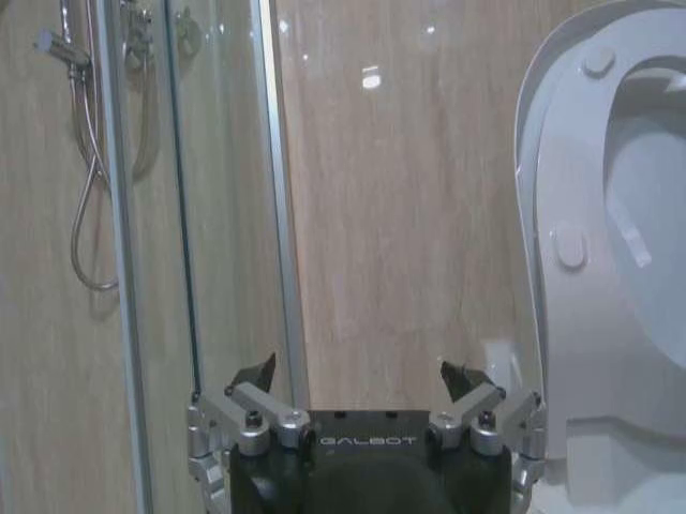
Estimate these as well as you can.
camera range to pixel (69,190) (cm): 89.7
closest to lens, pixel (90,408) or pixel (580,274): pixel (580,274)
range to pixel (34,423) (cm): 90.2
